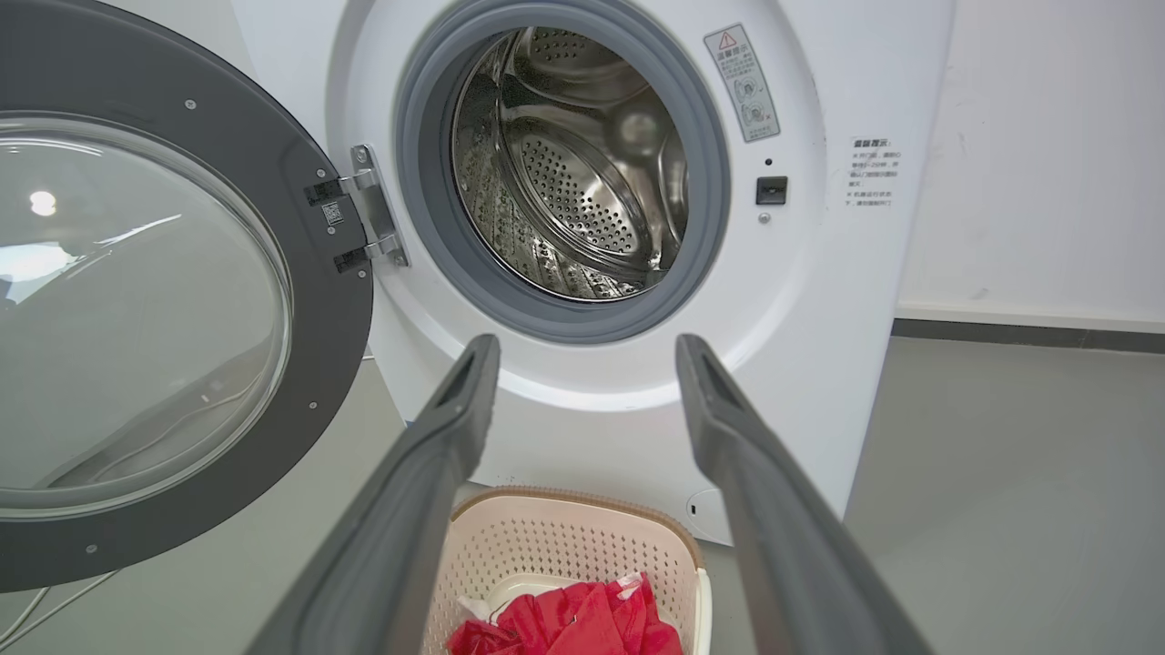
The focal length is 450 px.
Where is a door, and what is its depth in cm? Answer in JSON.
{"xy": [337, 300], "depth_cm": 48.6}
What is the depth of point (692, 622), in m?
0.426
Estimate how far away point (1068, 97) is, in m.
0.665
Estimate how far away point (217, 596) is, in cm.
65.9
